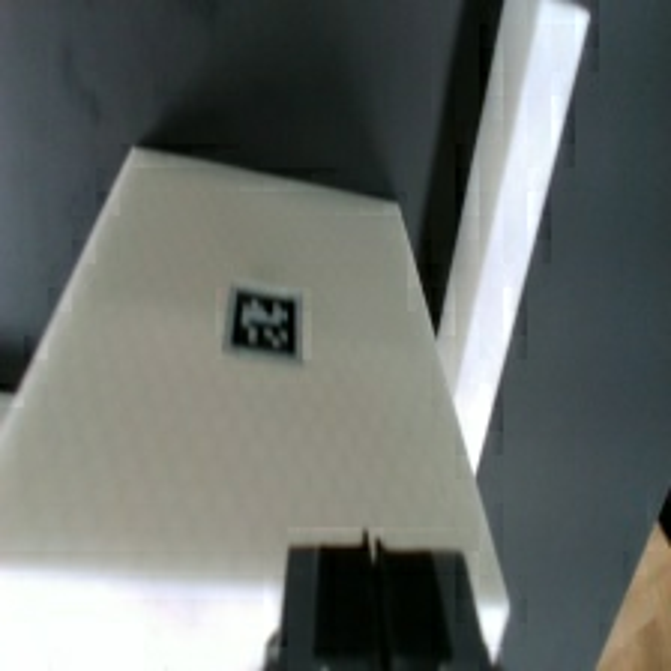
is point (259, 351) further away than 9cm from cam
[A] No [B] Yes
B
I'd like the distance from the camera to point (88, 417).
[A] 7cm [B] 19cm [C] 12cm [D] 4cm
C
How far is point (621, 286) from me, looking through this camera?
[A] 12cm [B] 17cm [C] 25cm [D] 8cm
C
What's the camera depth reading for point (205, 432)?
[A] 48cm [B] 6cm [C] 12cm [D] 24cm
C
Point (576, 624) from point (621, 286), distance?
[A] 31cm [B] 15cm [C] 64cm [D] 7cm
B
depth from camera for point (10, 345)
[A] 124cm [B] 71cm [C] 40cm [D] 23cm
D
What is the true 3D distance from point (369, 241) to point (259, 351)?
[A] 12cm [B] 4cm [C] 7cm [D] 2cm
C
